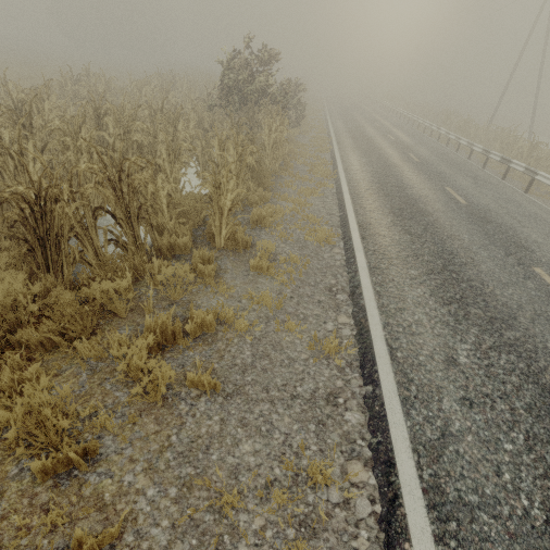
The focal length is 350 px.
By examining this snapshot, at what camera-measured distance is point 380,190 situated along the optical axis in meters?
10.8

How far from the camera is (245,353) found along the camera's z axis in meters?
4.23

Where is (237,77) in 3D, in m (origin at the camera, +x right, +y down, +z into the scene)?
(-1.44, -7.60, 13.99)

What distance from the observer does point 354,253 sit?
269 inches

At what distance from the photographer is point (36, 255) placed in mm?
4745

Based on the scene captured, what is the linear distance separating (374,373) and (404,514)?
5.16 ft

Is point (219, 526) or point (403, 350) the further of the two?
point (403, 350)

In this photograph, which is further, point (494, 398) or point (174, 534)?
point (494, 398)

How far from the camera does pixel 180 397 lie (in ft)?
11.7

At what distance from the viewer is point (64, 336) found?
4.29 metres

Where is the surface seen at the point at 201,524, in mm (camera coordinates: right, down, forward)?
(-563, 1919, 2566)

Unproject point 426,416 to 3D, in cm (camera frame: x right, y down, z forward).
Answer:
(158, 148, 351)

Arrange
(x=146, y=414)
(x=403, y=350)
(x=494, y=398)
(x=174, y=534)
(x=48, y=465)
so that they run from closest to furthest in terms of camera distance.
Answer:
(x=174, y=534), (x=48, y=465), (x=146, y=414), (x=494, y=398), (x=403, y=350)

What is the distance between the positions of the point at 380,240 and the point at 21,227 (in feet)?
22.0

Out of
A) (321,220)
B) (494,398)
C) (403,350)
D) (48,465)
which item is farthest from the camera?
(321,220)

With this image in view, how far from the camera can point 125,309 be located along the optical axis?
187 inches

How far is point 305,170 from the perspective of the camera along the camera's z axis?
12.7 meters

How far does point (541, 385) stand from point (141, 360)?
15.1ft

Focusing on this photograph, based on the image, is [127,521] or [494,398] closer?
[127,521]

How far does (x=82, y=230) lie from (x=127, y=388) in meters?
2.67
